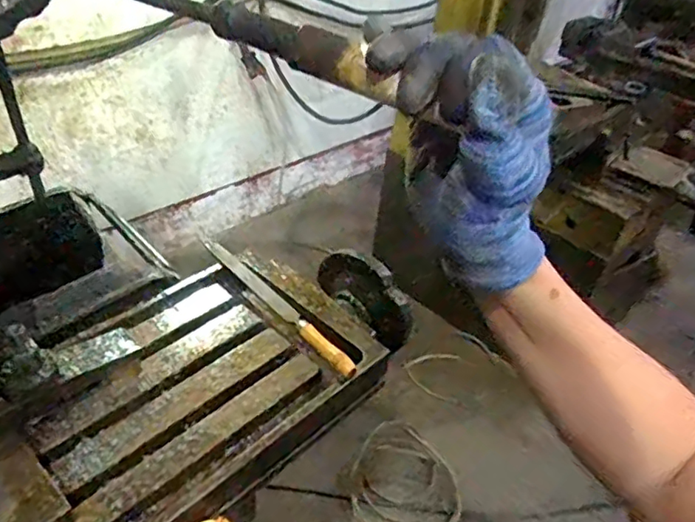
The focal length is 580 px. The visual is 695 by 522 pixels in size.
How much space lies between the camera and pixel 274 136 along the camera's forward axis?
2202 millimetres

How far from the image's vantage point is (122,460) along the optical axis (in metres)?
0.506

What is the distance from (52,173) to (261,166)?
762 millimetres

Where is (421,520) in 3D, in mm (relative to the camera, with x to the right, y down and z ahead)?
(179, 633, 1448)

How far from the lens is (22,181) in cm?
159.0

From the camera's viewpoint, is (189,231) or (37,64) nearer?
(37,64)

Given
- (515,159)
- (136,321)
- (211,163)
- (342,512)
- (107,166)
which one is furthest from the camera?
(211,163)

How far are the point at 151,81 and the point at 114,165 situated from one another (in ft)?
0.983

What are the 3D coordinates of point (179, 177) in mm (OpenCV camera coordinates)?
(-580, -289, 1984)

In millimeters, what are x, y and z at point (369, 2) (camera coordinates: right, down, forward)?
(72, -852, 1911)

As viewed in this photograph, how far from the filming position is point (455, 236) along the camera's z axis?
29.9 centimetres

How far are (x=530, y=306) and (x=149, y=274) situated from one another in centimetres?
49.2

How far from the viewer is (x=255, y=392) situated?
0.582 m

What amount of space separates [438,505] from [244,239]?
4.249ft

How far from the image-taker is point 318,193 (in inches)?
102.29

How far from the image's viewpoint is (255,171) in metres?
2.232

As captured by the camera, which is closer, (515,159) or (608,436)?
(515,159)

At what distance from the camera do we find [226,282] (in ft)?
2.307

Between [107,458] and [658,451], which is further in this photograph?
[107,458]

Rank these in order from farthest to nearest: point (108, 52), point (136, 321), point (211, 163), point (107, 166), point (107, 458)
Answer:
point (211, 163)
point (107, 166)
point (108, 52)
point (136, 321)
point (107, 458)

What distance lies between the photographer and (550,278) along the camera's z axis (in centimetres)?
32.2

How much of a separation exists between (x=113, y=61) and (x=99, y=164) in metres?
0.336

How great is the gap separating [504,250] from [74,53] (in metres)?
1.559
